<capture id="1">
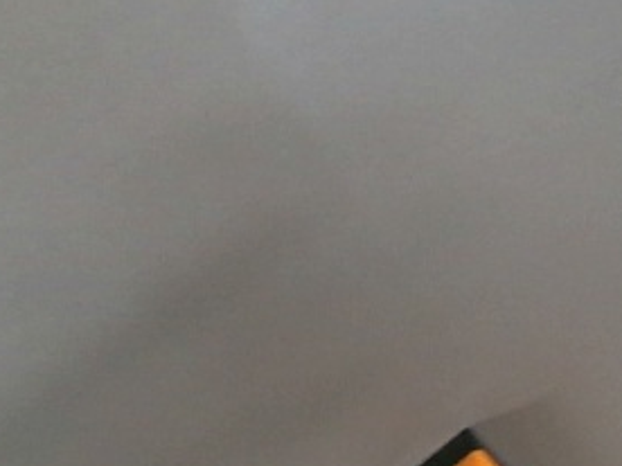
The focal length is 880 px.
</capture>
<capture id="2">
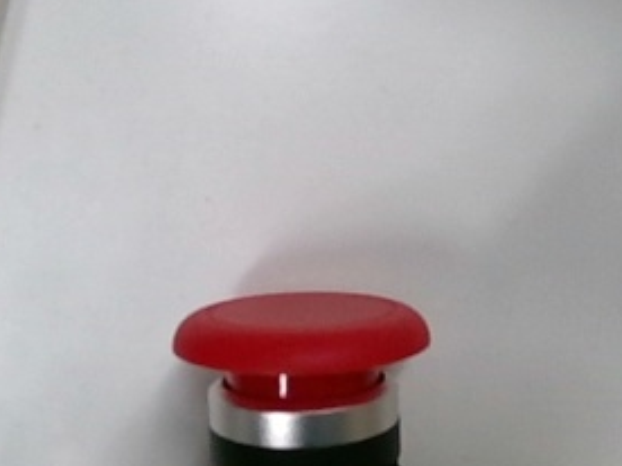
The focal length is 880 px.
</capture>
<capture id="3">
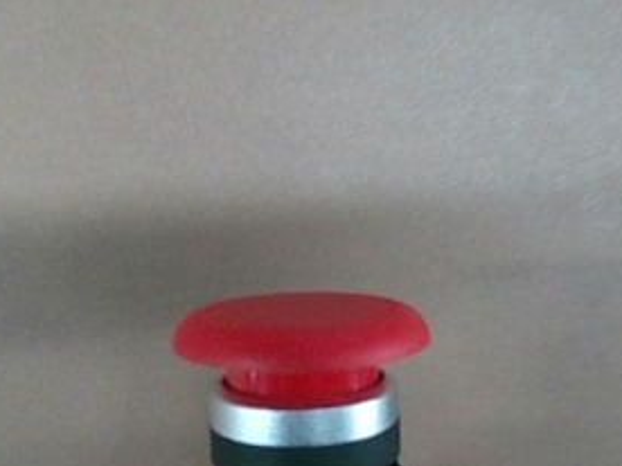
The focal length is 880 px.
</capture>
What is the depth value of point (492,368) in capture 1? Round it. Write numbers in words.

Fifty-two centimetres.

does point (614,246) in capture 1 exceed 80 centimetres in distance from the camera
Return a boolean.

False

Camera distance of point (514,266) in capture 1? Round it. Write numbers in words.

Fifty-one centimetres.

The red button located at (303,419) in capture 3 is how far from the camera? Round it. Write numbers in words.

Thirteen centimetres.

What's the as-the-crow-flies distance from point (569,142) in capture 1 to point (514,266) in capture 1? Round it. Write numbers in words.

Eight centimetres.

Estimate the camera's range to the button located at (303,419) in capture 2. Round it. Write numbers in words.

Thirteen centimetres.

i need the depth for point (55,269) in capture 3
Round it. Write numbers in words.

Twenty centimetres.

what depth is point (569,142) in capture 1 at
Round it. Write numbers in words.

Forty-nine centimetres.

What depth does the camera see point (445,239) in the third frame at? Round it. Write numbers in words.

Twenty centimetres.

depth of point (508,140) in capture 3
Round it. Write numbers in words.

Nineteen centimetres.

